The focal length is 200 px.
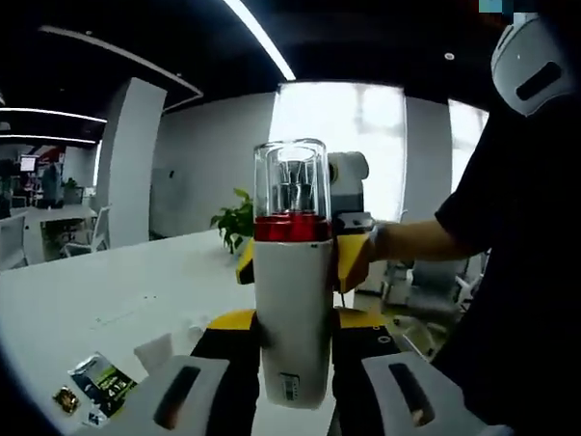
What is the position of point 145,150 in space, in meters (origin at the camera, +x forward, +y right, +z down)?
(2.315, -2.142, -0.976)

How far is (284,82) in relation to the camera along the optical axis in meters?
2.493

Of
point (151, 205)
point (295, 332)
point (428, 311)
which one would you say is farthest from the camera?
point (151, 205)

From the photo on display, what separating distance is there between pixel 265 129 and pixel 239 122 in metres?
0.474

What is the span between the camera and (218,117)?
2.826 metres

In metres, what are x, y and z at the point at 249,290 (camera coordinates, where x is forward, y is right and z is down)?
(0.717, -0.155, 0.272)

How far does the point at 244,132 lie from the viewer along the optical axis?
2.710 metres

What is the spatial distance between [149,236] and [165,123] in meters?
2.227

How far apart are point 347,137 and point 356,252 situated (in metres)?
2.550

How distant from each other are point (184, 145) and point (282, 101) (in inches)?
72.07

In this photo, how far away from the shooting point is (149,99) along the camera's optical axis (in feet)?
6.898

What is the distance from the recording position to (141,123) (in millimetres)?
2113

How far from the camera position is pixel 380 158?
2.247 m

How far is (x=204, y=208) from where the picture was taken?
9.658ft

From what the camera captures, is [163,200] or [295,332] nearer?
[295,332]

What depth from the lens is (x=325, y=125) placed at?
94.92 inches

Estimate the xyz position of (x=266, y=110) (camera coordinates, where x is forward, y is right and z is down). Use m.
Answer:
(2.606, -0.346, -1.529)

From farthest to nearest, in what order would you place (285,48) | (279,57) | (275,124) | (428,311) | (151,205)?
(151,205)
(275,124)
(285,48)
(279,57)
(428,311)

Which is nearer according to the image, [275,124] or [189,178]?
[275,124]

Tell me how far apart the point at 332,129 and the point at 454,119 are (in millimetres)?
1758

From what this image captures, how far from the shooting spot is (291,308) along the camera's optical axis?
8.6 centimetres

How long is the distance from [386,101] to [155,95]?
3.327 meters

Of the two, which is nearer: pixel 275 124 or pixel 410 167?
pixel 410 167
